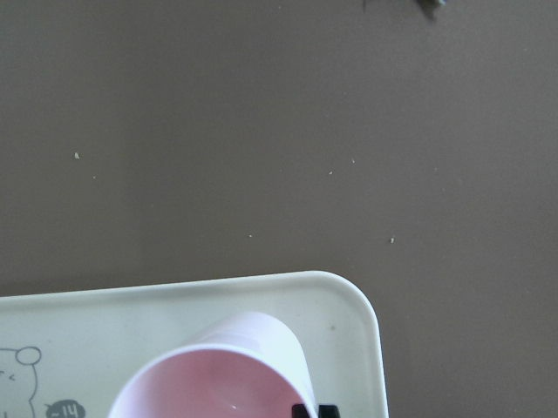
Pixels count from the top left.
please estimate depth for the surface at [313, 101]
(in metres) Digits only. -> 0.24
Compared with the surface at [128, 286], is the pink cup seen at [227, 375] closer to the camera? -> Yes.
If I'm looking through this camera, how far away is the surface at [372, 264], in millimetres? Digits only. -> 236
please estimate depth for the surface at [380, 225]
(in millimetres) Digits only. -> 236
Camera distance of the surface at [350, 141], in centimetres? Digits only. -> 24
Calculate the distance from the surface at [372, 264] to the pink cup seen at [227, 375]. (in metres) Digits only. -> 0.10
